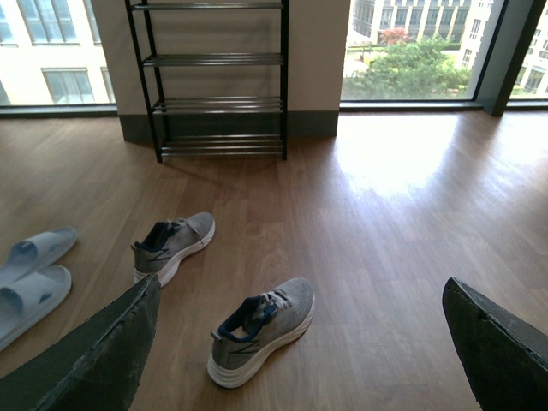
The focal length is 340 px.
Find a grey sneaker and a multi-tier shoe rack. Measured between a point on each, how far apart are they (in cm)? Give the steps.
Grey sneaker: at (272, 318), depth ≈ 57.5 cm
Multi-tier shoe rack: at (166, 137), depth ≈ 145.7 cm
Gap in the image plane ≈ 67.4 cm
Depth gap = 145.7 - 57.5 = 88.2 cm
Distance = √(gap in the image plane² + depth gap²) = √(67.4² + 88.2²) = 111.0 cm
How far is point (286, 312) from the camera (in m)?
0.603
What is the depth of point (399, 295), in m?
0.734
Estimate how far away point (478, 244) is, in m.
0.875
